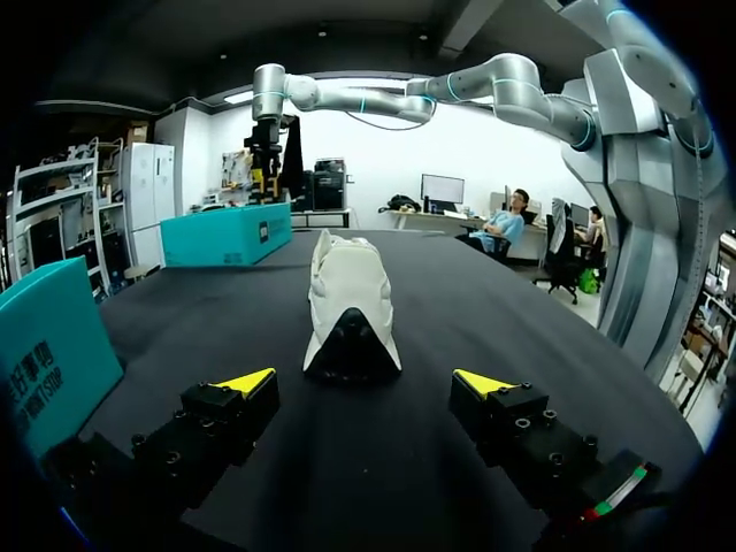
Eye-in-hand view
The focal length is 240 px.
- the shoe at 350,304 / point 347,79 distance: 3375 mm
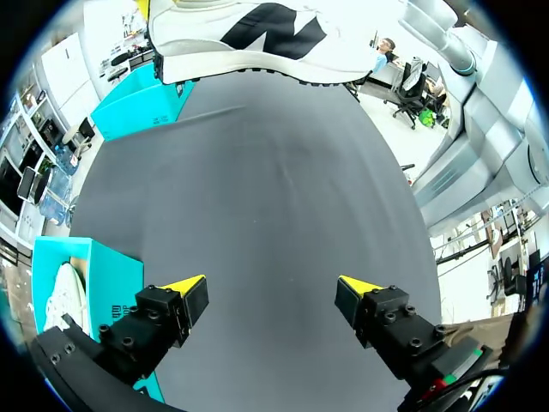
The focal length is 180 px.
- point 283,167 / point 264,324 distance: 307 mm
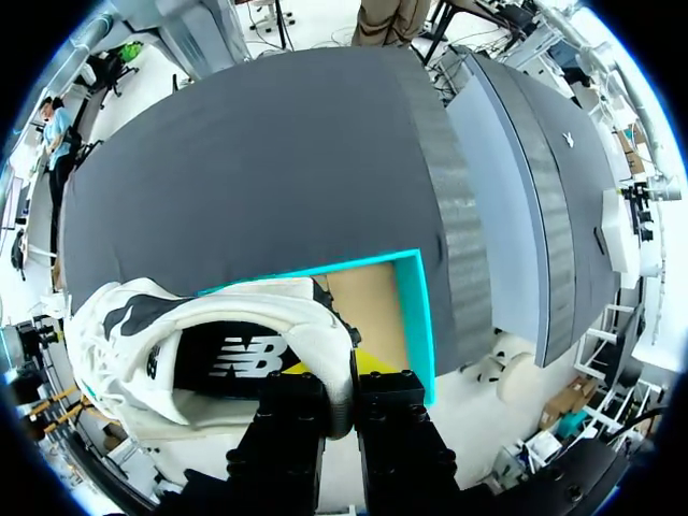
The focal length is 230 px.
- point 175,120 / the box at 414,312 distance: 811 mm
